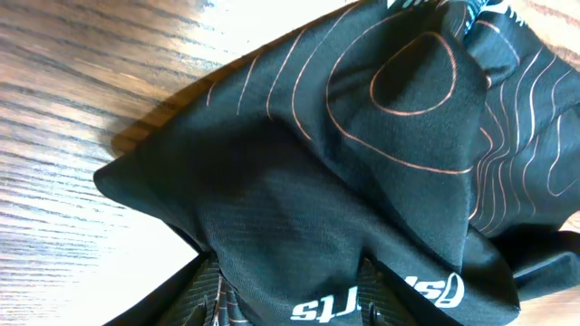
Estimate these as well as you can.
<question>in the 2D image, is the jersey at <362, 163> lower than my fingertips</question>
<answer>No.</answer>
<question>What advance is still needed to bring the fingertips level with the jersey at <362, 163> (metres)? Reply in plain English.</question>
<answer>Looking down the gripper's axis, the fingertips are behind the jersey at <362, 163> by 0.016 m.</answer>
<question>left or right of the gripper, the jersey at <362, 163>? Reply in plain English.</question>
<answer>Measured against the claw, the jersey at <362, 163> lies right.</answer>
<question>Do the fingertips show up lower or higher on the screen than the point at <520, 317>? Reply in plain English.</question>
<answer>The fingertips are higher in the image.</answer>
